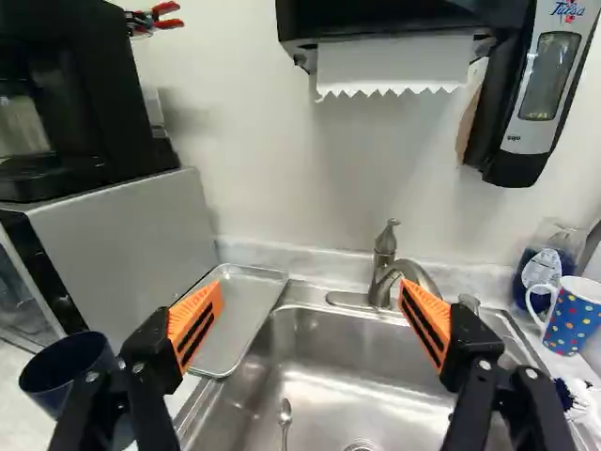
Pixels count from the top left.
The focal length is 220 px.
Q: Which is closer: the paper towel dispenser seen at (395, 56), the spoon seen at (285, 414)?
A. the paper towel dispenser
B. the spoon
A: A
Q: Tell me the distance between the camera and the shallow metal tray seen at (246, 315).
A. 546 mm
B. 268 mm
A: A
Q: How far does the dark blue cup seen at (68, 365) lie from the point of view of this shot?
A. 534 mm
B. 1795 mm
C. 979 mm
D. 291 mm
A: D
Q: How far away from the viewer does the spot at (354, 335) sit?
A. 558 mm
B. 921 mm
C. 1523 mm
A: A
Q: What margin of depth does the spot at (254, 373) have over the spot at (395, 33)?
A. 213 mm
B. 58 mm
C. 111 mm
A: A
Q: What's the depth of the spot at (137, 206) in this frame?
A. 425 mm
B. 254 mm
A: A
